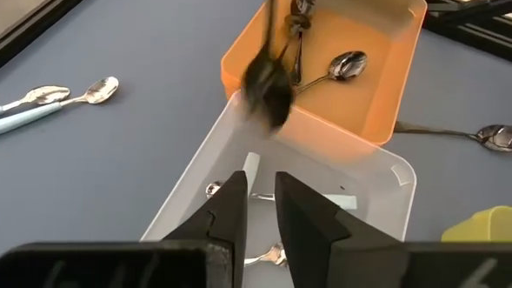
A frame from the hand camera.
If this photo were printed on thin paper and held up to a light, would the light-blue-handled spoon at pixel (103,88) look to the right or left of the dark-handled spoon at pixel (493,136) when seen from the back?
right
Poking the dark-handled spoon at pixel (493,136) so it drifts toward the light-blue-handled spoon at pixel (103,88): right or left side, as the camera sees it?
right
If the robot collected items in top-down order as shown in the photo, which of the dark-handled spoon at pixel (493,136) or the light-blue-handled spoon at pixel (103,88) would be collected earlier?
the light-blue-handled spoon
